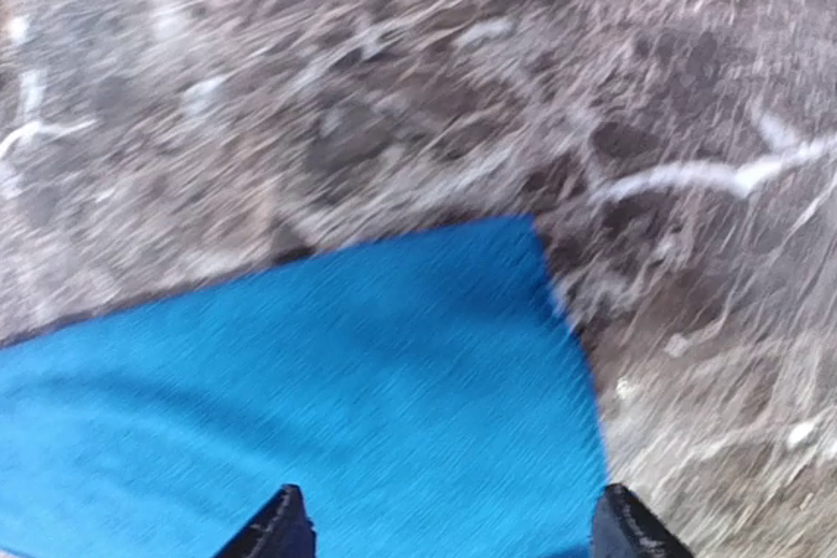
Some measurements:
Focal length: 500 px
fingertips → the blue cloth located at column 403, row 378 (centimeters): 5
